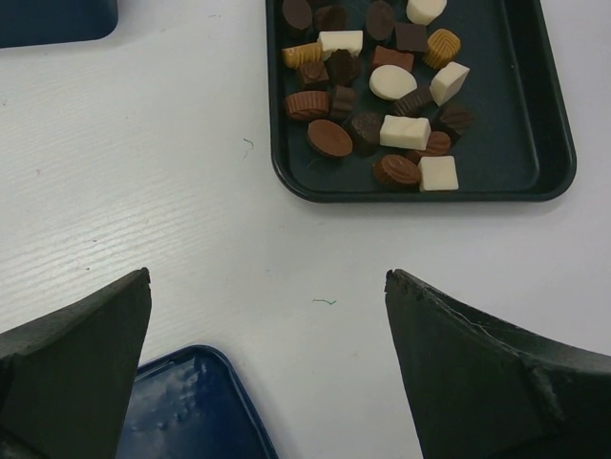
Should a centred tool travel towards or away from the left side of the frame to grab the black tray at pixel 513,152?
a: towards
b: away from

b

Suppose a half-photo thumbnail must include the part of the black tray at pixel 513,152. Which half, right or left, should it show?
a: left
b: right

b

